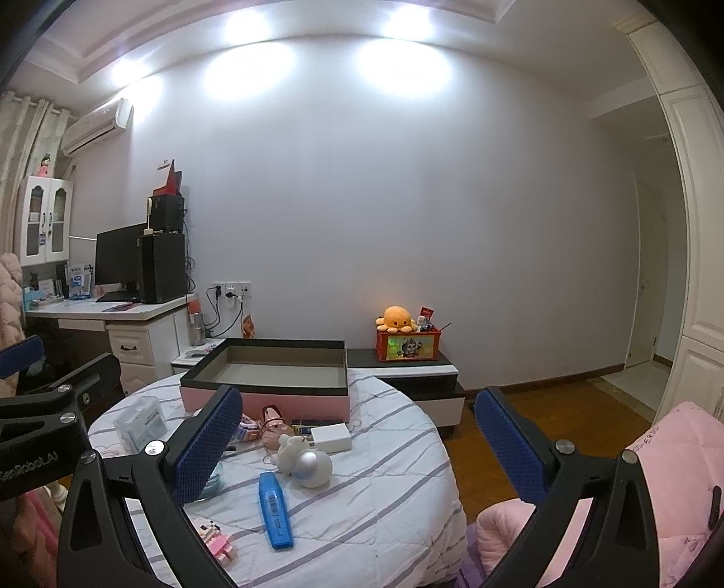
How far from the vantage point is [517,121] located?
1.426 meters

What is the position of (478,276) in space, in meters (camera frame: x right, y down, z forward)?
(0.754, -0.211, 1.619)

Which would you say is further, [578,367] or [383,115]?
[578,367]

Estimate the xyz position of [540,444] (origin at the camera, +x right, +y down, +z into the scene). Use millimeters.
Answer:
(56, 41, 64)

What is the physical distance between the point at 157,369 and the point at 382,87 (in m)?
2.047

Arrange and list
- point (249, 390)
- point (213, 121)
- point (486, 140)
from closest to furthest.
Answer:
point (249, 390) → point (213, 121) → point (486, 140)

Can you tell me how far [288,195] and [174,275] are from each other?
788mm

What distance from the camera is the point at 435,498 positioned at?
0.804 ft

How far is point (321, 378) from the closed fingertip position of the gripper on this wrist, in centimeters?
43.4

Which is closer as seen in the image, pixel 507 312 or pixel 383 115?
pixel 383 115

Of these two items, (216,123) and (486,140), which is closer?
(216,123)

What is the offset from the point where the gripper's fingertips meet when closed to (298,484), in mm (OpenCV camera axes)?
(-67, 160, 137)

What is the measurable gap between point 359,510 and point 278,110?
186.2cm

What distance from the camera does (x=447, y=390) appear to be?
1326mm

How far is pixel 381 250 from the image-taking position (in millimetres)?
1550

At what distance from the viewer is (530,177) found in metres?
1.514

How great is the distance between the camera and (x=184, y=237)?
135.7 cm

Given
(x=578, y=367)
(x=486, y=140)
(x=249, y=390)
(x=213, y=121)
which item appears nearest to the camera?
(x=249, y=390)

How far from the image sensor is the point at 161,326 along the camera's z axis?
3.698 feet

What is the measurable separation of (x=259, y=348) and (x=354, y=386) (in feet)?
0.795

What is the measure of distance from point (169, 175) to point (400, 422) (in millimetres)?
1587

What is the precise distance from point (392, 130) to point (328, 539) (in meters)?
1.790

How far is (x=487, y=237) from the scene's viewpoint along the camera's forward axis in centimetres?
157.7

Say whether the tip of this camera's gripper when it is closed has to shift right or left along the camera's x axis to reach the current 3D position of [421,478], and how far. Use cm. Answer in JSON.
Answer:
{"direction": "right", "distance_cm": 7.4}

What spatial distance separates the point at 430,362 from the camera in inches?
55.83

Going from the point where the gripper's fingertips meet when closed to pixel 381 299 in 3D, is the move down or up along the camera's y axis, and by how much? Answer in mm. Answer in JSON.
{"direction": "up", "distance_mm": 98}

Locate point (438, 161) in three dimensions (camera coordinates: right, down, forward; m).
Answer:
(0.491, -0.900, 1.468)
